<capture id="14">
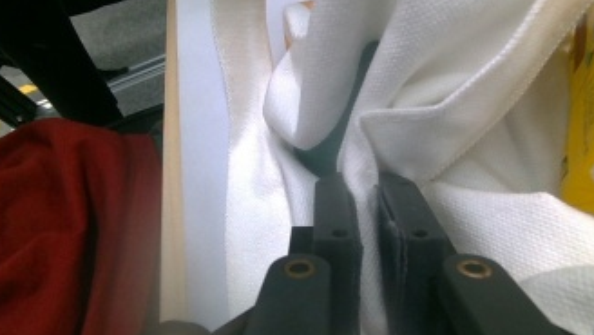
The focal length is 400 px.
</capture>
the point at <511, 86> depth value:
3.4 inches
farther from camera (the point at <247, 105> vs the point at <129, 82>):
The point at <129, 82>
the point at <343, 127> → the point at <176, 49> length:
4.8 inches
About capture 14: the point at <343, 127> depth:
5.1 inches
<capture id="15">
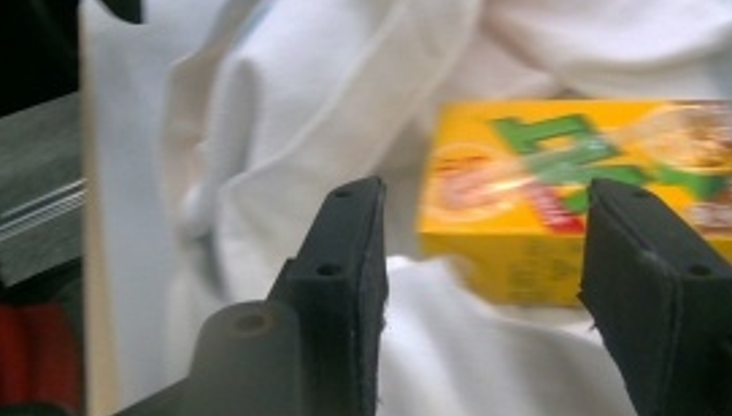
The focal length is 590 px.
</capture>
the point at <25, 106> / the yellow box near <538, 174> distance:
58.6 inches
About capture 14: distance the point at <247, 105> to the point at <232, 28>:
1.7 inches
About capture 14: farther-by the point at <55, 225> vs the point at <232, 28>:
1.6 inches
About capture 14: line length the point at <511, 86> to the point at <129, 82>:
54.1 inches
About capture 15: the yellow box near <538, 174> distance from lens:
7.2 inches
